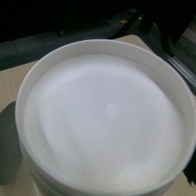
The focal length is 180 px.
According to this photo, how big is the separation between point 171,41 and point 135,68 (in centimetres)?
161.5

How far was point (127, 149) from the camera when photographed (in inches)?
3.01

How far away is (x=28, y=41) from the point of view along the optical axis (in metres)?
1.591

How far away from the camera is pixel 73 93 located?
8.9 centimetres

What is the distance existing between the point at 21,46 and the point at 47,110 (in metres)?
1.676

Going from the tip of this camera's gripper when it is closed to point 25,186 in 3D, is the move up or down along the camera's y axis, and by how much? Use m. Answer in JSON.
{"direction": "down", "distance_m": 0.172}

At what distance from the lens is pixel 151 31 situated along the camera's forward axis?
5.474 feet

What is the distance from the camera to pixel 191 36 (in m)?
1.733

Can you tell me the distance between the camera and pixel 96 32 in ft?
5.597

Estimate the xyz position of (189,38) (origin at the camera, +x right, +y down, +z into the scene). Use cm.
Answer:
(82.6, -54.3, 171.8)

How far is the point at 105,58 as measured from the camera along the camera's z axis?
0.337 feet

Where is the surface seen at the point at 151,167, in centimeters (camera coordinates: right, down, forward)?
(2.0, 2.7, 7.1)

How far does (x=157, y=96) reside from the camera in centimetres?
9.2

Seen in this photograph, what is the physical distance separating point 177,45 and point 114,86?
1772 millimetres

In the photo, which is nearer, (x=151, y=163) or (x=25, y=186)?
(x=151, y=163)

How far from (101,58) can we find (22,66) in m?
0.485

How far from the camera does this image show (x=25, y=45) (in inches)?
61.37

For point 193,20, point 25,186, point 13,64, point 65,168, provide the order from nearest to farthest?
point 65,168, point 25,186, point 13,64, point 193,20

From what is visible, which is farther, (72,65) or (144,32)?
(144,32)

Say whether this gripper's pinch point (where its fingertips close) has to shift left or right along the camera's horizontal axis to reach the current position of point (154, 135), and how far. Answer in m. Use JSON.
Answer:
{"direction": "right", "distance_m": 0.028}

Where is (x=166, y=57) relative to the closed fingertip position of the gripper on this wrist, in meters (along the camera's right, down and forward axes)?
(0.542, -0.330, 1.369)

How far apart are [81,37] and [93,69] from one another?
65.42 inches

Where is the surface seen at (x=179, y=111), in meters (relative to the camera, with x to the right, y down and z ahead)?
(0.037, 0.006, 0.085)

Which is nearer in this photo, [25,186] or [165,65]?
[165,65]

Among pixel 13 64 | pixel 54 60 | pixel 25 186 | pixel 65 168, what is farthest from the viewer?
pixel 13 64

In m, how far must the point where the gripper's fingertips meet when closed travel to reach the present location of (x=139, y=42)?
0.546

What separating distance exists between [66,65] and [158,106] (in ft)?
0.168
